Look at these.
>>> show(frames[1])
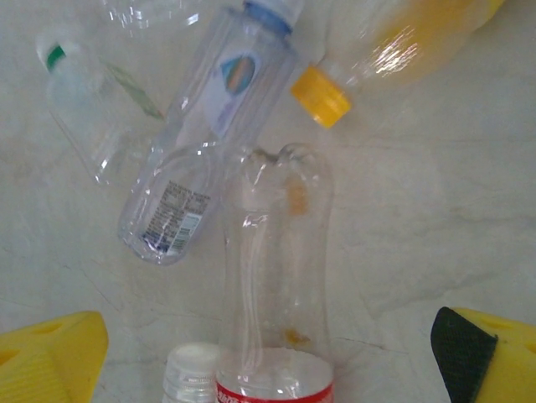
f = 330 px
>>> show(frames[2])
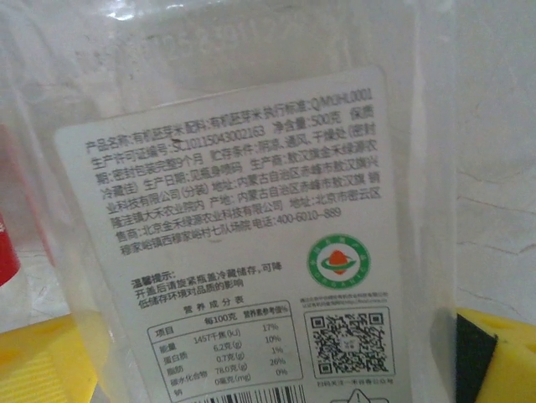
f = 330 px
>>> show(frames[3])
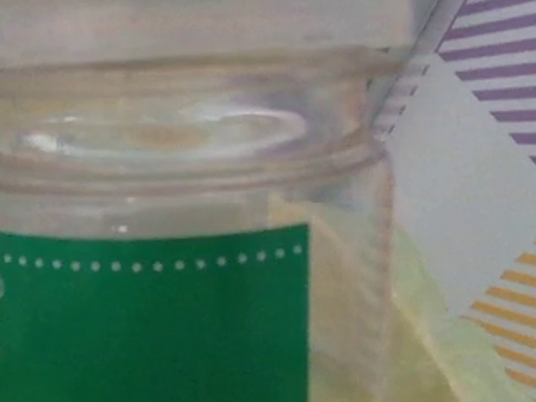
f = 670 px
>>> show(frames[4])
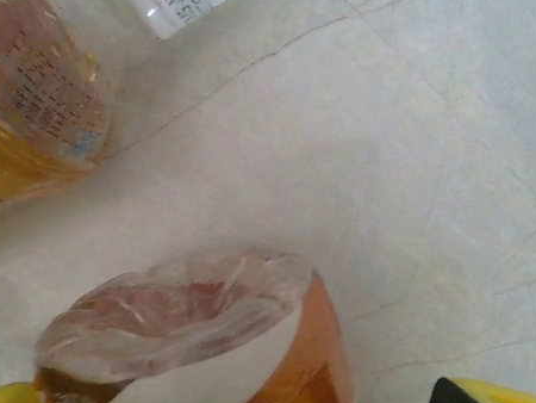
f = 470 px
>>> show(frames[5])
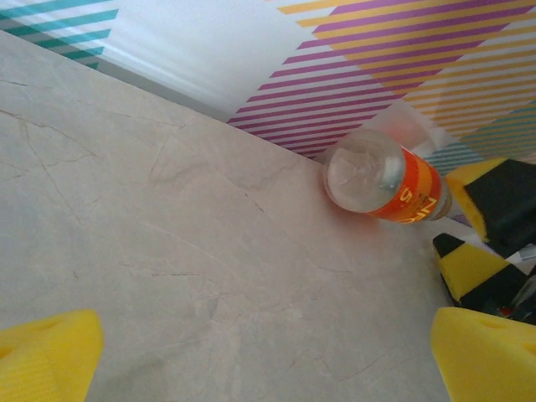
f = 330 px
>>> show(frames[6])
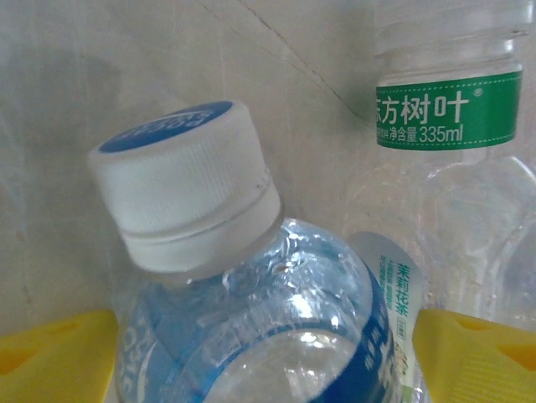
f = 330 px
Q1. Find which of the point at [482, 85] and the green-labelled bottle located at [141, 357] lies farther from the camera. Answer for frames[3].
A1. The point at [482, 85].

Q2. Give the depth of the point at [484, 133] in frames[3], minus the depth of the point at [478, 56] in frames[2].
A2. 7.6 inches.

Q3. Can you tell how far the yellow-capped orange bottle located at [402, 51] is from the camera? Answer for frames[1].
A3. 6.1 inches.

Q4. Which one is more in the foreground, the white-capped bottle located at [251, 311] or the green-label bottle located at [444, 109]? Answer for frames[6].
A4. The white-capped bottle.

